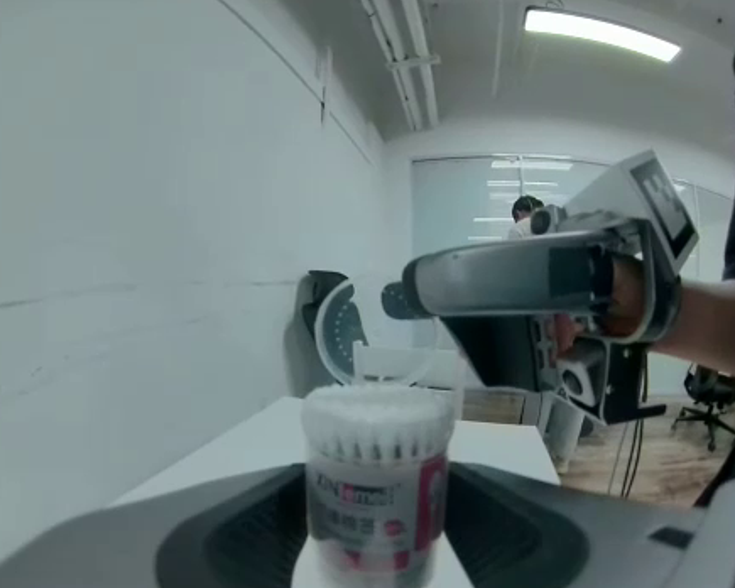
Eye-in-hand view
Q1. I'd like the distance from the camera to the cotton swab container at <375, 482>.
A1. about 0.2 ft

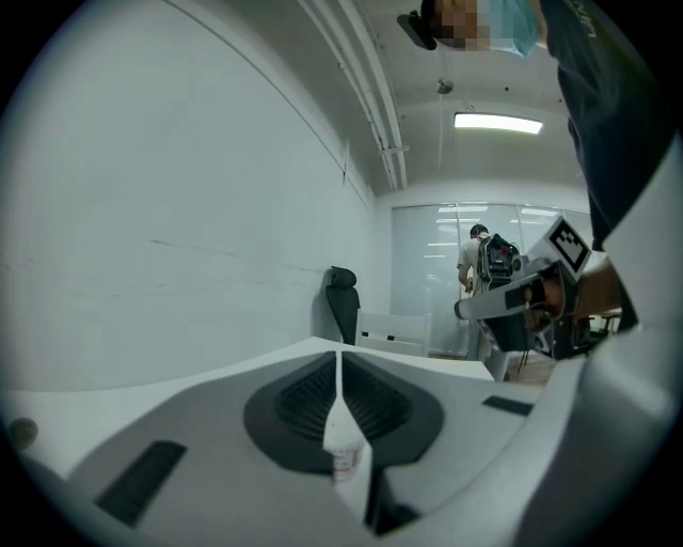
Q2. I'd like the distance from the camera to the surface at <380, 217>.
A2. about 8.6 ft

